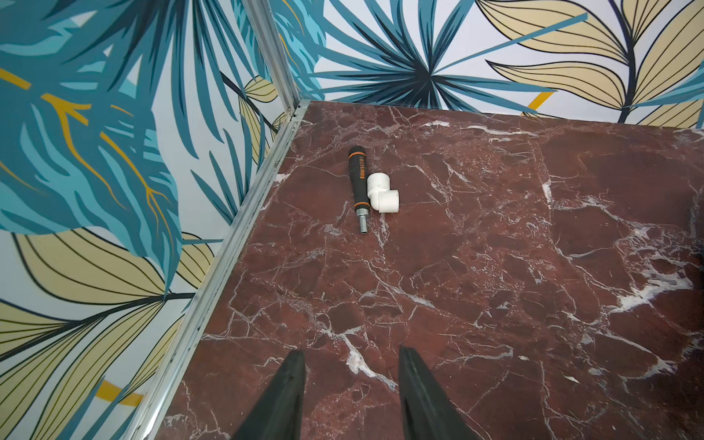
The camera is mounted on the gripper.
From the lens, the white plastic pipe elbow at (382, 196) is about 38.6 centimeters away.
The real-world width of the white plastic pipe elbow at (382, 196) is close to 4.8 centimeters.
